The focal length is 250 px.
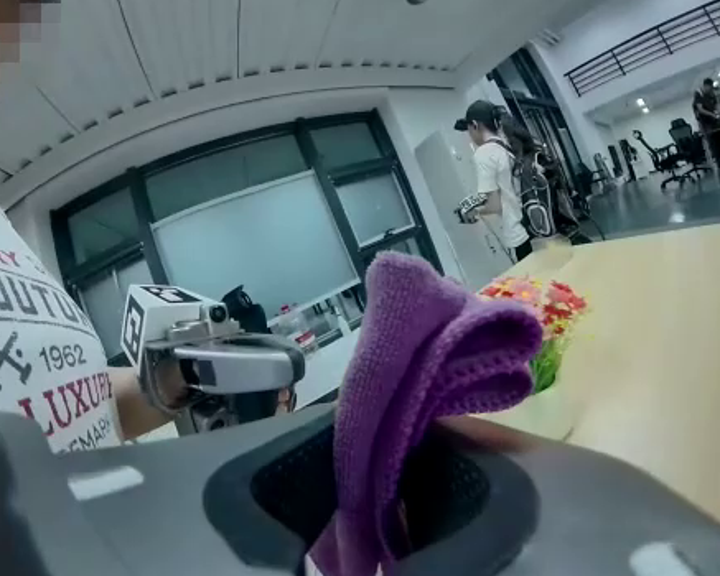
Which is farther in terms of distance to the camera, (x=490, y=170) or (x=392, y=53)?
(x=392, y=53)

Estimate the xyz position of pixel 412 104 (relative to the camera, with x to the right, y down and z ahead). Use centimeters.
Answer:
(60.4, -222.7, 256.1)

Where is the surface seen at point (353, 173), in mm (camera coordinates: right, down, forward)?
(-86, -1286, 2653)

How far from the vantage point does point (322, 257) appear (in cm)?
255.3

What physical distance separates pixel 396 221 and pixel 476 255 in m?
1.02

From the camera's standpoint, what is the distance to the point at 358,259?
2641 mm

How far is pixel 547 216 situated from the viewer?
0.96 metres

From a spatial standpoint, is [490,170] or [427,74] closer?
[490,170]

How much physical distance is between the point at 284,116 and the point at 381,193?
1385mm

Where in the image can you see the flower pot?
[536,310]

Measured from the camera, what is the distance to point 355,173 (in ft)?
8.72

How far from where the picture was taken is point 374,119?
2767 mm

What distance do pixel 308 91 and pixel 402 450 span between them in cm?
292.5

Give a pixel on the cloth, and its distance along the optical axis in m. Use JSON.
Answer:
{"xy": [414, 377], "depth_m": 0.075}

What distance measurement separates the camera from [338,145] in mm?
2690

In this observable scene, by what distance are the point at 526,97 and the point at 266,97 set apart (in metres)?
4.95

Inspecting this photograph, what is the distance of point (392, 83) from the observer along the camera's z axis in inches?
95.34

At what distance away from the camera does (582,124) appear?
394.9cm

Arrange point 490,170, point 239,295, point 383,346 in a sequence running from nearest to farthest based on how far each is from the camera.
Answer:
point 383,346, point 490,170, point 239,295
